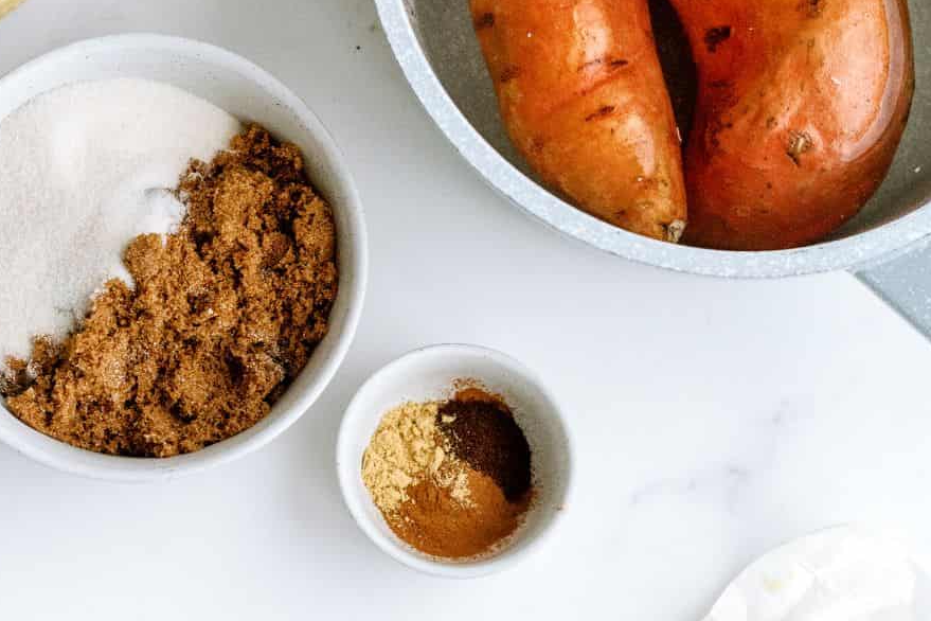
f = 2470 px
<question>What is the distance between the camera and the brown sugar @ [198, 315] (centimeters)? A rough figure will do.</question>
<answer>70</answer>
